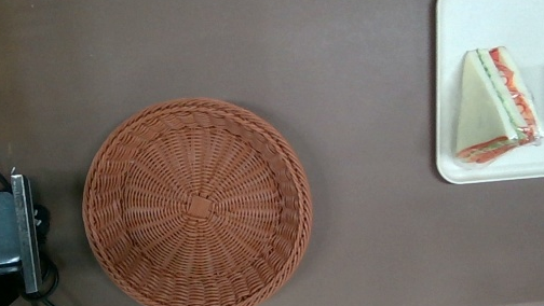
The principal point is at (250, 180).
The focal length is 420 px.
Q1. Give the position of the triangular white-bread sandwich in the camera frame (x right, y down, z forward), in metres.
A1. [0.297, -0.077, 0.498]

